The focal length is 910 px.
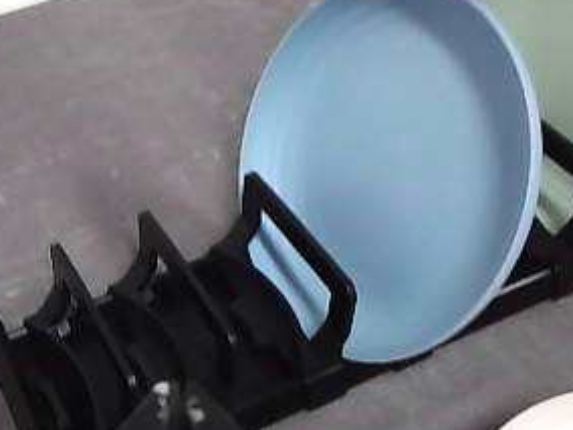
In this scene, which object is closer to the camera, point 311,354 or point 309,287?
point 311,354

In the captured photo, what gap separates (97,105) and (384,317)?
12.51 inches

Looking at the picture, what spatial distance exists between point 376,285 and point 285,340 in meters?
0.058

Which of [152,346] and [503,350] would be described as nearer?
[152,346]

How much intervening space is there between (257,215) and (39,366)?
0.491 feet

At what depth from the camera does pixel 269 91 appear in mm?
539

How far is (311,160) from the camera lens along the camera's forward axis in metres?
0.538

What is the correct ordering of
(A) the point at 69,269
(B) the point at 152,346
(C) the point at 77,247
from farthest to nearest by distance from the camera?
(C) the point at 77,247
(B) the point at 152,346
(A) the point at 69,269

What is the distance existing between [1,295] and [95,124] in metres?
0.177

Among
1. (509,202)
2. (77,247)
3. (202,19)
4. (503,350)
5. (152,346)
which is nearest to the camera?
(509,202)

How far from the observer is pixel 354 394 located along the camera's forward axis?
0.505 meters

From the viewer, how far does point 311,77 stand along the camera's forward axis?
0.531 metres

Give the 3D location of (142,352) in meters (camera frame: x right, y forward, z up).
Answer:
(-0.078, 0.492, -0.075)

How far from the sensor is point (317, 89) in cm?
53.1

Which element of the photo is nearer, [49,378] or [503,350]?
[49,378]

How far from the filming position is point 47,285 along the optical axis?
55.8 cm

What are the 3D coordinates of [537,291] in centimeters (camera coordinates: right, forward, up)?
(14.4, 55.1, -4.5)

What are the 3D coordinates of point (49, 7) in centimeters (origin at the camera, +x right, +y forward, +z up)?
(-21.0, 80.1, 18.5)

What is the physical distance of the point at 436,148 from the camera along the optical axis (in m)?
0.475

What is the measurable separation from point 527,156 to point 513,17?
0.197m

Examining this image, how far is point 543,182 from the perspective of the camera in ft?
1.828

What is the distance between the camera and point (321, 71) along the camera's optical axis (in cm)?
52.7

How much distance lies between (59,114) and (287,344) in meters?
0.293
